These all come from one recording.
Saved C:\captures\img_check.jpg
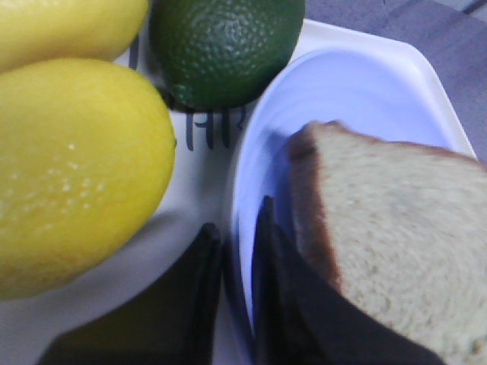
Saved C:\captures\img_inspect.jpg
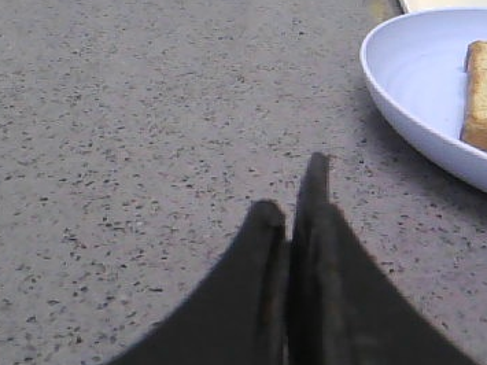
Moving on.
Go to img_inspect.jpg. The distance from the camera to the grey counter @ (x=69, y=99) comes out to 0.336 m.
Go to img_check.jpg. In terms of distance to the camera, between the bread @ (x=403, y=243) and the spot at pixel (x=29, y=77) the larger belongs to the bread @ (x=403, y=243).
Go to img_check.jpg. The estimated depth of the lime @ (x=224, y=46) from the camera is 0.148 m.
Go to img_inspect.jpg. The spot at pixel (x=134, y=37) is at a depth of 0.413 m.
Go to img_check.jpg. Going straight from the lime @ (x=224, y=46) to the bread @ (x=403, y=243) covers 0.108 m.
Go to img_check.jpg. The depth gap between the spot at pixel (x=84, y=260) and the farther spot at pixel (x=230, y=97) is 0.065 m.
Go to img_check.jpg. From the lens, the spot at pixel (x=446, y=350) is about 0.144 m away.
